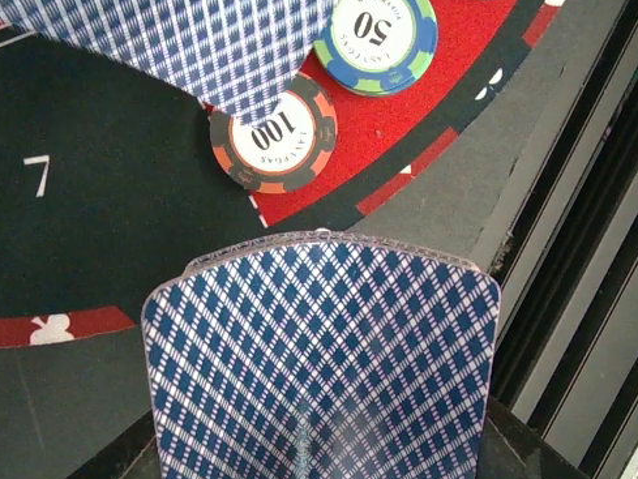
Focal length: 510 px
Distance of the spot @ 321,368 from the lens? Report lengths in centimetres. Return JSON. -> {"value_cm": 8.1}
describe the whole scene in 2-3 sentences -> A wrist-camera view looks down on a dark gaming mat with red sections and white markings, with a grey surface and metal rails to the right. Two poker chips, one marked 50 and one marked 100, sit on the mat near the top. Blue-and-white checked surfaces fill the bottom centre and the top left, the latter partly covering the 100 chip.
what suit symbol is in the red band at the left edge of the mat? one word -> club
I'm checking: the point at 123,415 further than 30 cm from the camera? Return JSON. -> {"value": false}
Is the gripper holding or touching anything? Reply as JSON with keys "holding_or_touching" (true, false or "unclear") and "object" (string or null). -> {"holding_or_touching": "unclear", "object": null}
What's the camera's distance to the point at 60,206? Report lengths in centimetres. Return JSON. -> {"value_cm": 17.4}
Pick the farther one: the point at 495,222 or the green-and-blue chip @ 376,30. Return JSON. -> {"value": "point at 495,222"}
